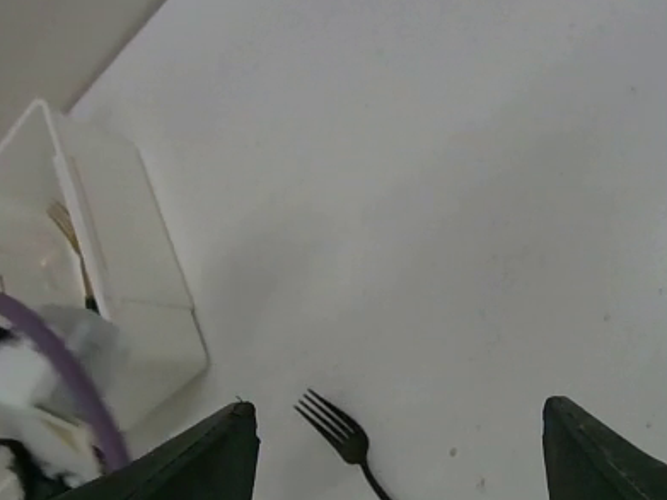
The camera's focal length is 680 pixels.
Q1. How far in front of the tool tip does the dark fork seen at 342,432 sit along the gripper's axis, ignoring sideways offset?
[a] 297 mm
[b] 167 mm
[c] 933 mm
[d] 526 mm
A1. b

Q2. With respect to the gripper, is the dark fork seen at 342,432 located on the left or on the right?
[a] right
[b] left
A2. b

